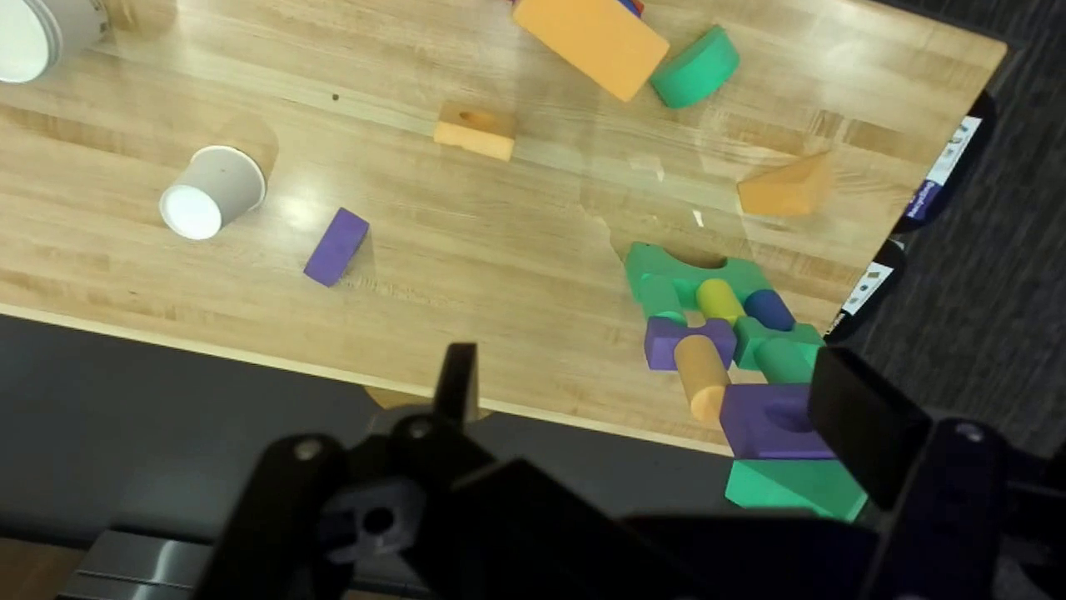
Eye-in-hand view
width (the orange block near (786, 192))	2.1 inches
